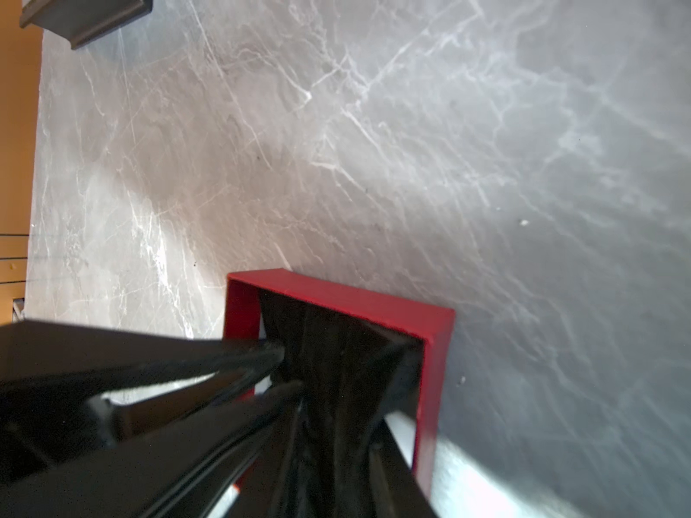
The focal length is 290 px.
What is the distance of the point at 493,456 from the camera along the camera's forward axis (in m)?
0.10

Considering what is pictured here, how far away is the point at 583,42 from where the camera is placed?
8.3 cm

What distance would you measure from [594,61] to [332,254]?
9.9 centimetres

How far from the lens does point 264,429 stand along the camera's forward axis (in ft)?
0.29

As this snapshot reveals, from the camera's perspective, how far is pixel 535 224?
0.298ft

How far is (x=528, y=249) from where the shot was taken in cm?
9.2

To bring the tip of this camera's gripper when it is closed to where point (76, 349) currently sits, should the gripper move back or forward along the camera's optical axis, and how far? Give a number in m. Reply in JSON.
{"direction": "back", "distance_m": 0.022}

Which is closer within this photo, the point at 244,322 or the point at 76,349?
the point at 76,349

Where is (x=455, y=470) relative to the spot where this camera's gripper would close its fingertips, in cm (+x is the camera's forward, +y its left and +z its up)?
(0.9, -4.3, -2.0)

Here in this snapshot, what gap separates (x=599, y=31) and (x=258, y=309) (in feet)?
0.48

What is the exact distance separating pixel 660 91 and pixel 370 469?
11.7cm

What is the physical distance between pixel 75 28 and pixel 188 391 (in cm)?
32.6

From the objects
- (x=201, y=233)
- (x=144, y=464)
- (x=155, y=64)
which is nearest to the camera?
(x=144, y=464)

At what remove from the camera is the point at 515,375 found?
0.10m

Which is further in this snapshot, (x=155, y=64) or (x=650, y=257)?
(x=155, y=64)

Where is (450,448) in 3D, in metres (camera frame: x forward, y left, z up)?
(0.106, -0.037, -0.062)

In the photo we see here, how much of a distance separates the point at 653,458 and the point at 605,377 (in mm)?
20

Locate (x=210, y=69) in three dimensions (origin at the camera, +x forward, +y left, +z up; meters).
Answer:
(0.165, 0.080, 0.104)

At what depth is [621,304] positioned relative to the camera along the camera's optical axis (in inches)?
3.24

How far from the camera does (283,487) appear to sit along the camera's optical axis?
6.6 cm

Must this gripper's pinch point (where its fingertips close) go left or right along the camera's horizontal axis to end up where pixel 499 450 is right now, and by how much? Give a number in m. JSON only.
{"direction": "right", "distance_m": 0.054}

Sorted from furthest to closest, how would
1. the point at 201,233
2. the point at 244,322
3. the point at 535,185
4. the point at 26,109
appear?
the point at 26,109
the point at 201,233
the point at 244,322
the point at 535,185

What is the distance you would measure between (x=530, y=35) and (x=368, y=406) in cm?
11.5

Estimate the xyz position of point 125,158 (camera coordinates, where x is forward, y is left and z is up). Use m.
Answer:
(0.222, 0.178, 0.075)

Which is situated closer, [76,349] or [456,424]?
[76,349]

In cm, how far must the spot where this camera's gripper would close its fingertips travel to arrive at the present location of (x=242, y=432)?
2.9

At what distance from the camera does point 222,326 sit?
16.8 centimetres
